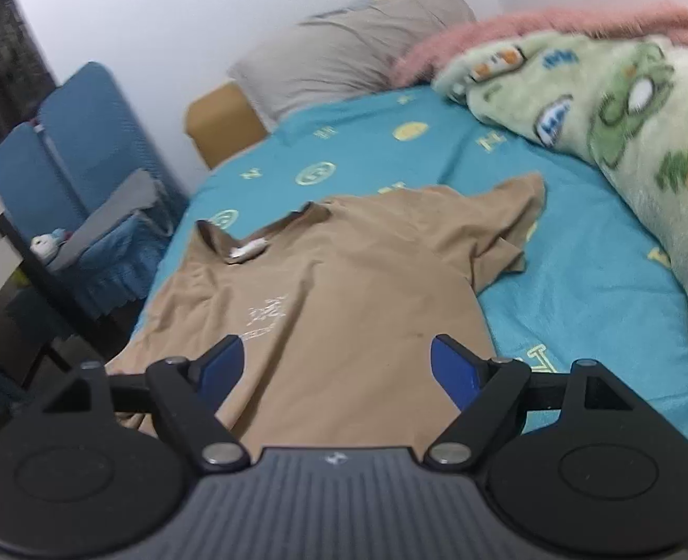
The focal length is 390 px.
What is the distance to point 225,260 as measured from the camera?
1.750ft

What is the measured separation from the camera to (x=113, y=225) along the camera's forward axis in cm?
94.4

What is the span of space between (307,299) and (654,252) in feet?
1.161

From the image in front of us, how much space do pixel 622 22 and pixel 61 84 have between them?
1.541 m

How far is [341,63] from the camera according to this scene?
2.816 ft

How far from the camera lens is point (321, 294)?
388mm

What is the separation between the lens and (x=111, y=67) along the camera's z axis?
980 millimetres

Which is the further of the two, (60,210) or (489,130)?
(60,210)

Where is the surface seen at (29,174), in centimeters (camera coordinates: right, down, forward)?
(-120.8, -37.3, 109.3)

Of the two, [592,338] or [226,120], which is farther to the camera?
[226,120]

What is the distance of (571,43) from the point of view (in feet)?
1.392

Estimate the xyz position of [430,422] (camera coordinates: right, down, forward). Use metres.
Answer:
(0.059, 0.100, 0.254)

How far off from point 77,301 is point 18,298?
0.254 meters

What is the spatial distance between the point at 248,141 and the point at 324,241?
0.710 m

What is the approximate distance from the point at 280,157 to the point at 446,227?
493mm

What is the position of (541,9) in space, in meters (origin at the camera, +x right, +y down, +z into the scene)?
(0.362, -0.475, 0.509)

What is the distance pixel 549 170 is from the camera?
1.403ft

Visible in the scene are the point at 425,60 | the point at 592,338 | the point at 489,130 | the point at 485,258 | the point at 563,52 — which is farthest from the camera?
the point at 425,60

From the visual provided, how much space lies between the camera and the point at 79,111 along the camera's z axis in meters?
1.020

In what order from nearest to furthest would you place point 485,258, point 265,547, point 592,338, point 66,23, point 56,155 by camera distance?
1. point 265,547
2. point 592,338
3. point 485,258
4. point 66,23
5. point 56,155

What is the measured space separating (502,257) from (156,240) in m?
0.982

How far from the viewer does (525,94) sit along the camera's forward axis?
46.9cm
